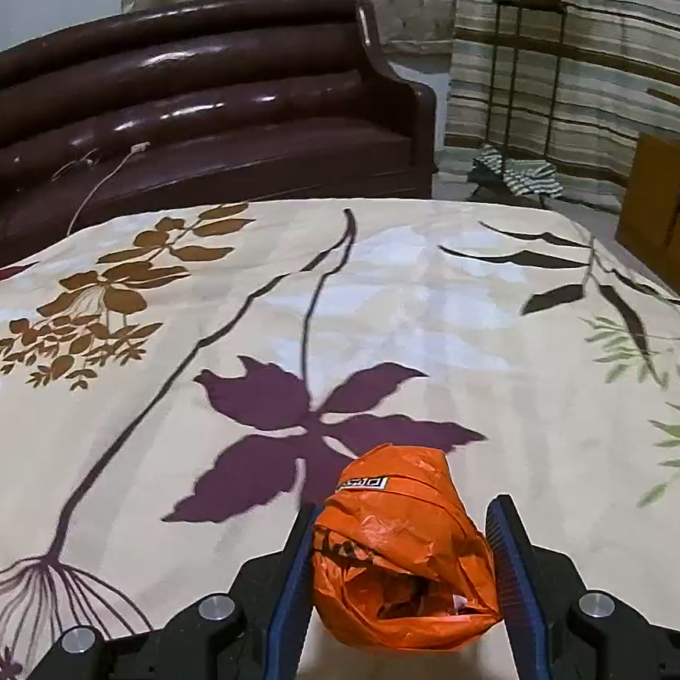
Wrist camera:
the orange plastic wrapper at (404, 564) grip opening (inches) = 1.6
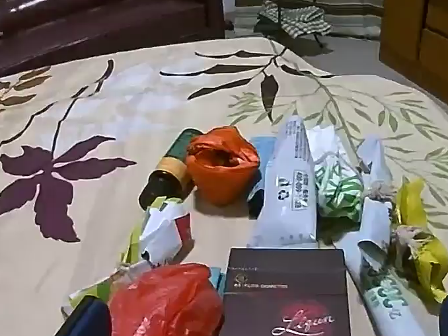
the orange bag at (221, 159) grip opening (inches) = 1.6
